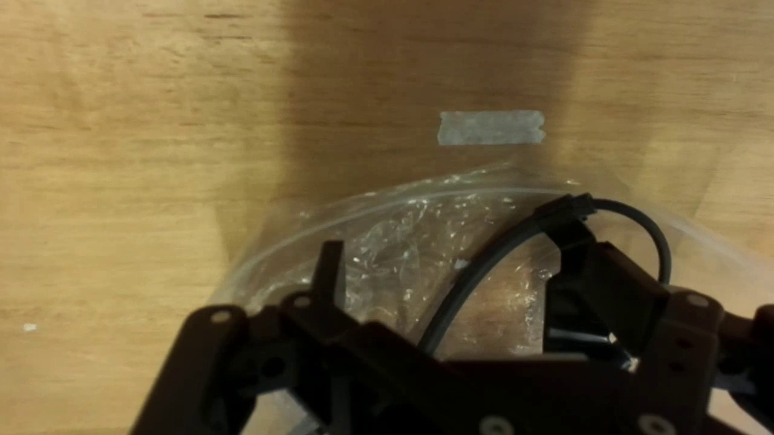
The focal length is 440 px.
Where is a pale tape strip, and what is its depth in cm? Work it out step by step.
Location: (491, 128)
Opposite edges: (438, 129), (542, 127)
Size in the image = sqrt((542 - 438)^2 + (129 - 127)^2) = 104 px
True size ≈ 4.0 cm
Distance = focal length * true size / size in the image = 440 * 4.0 / 104 = 16.9 cm
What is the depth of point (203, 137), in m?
0.161
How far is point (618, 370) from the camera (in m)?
0.093
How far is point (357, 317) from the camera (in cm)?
20.0
